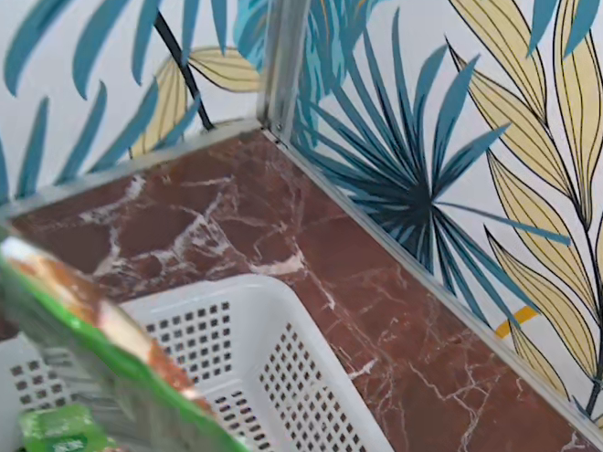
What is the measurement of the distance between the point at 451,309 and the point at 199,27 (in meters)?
0.423

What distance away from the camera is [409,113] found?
754 mm

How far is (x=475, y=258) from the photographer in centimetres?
75.4

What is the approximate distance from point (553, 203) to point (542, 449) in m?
0.254

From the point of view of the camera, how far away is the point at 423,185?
0.777m

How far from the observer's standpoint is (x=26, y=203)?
744 millimetres

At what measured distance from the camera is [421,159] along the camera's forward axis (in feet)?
2.503

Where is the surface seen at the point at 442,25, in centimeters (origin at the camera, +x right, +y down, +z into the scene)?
(15.6, -20.0, 67.3)

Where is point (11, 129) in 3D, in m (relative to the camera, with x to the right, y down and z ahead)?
(-0.272, -0.082, 0.703)

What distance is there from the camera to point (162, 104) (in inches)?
32.08

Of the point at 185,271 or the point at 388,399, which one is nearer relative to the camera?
the point at 388,399

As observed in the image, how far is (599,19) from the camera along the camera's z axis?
535 mm

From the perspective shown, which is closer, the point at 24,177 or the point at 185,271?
the point at 185,271

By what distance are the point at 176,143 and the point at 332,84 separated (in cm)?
20.9

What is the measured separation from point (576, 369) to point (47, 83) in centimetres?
64.1

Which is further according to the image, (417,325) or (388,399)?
(417,325)

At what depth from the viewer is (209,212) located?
76.2 centimetres
